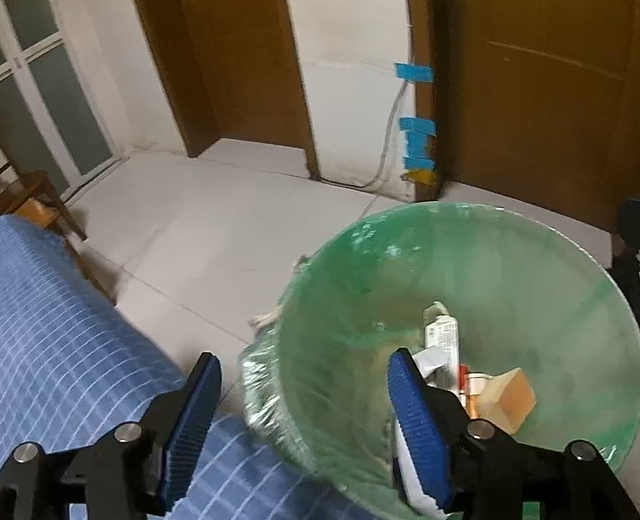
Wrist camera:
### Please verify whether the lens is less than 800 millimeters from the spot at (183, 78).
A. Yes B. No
B

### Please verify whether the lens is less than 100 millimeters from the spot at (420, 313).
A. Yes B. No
B

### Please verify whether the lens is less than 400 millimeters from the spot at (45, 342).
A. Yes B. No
A

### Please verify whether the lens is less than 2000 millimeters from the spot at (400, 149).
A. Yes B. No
A

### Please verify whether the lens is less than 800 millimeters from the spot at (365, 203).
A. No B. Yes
A

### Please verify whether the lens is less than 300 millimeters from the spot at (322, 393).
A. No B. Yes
B

